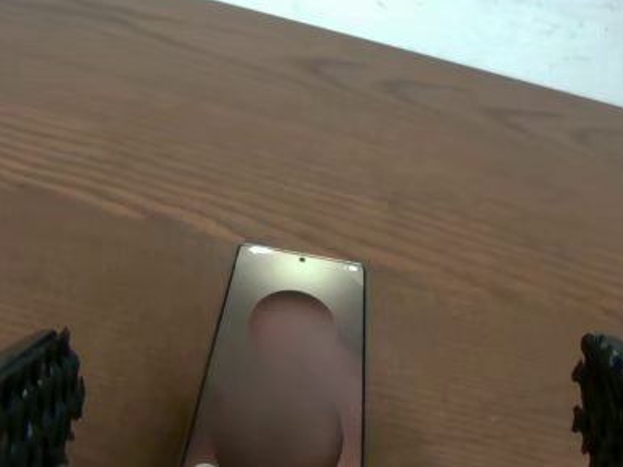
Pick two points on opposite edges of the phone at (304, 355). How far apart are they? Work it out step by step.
Real size: about 7.8 cm
Edge pixels: (210, 355), (364, 355)
Apparent size = 364 - 210 = 154 px
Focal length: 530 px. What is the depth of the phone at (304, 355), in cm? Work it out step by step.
Distance from the camera = focal length * real size / apparent size = 530 * 7.8 / 154 = 26.8 cm
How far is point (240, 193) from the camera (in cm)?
35.7
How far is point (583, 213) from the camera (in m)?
0.438
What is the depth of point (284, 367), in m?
0.266
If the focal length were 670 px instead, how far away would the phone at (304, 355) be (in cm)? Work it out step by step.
Distance from the camera = focal length * real size / apparent size = 670 * 7.8 / 154 = 33.9 cm
